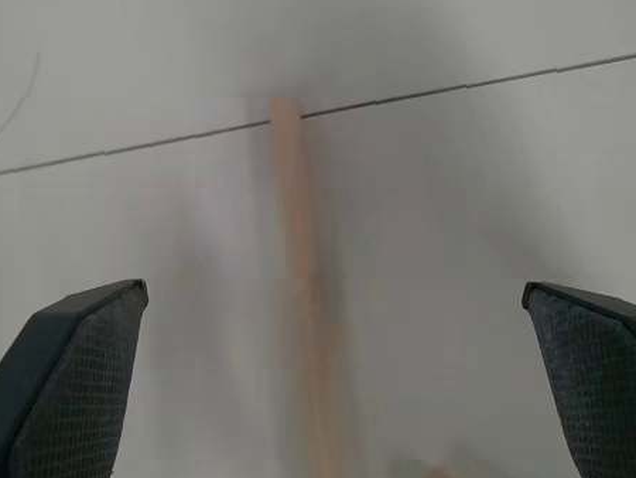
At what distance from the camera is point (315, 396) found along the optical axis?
0.130 metres

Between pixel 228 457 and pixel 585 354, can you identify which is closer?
pixel 585 354

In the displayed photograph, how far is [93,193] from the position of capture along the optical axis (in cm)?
15.1

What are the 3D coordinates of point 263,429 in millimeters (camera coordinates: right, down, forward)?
(-13, 44, 128)

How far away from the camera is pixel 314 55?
6.47 inches

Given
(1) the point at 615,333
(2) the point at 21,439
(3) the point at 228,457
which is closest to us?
(2) the point at 21,439

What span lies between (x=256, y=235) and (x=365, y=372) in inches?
1.73

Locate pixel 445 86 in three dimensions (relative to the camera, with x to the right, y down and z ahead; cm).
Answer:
(3.5, -4.2, 15.9)

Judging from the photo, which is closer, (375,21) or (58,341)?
(58,341)

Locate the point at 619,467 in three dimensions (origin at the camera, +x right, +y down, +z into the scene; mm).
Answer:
(40, 31, 76)

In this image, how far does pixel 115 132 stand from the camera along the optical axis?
158mm

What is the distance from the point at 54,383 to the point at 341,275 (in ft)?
0.281

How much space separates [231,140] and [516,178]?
0.251 feet

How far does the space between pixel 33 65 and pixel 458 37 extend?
0.418ft

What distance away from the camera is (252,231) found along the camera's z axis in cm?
14.4

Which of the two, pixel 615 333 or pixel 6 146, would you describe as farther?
pixel 6 146

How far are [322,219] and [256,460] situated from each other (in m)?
0.061

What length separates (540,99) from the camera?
0.157 m

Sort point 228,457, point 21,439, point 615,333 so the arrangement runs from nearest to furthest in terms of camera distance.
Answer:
point 21,439
point 615,333
point 228,457

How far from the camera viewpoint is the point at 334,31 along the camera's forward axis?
167 mm

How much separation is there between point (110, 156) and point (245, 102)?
41 millimetres

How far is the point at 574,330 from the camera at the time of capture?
0.290ft

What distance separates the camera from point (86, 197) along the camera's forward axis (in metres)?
0.151
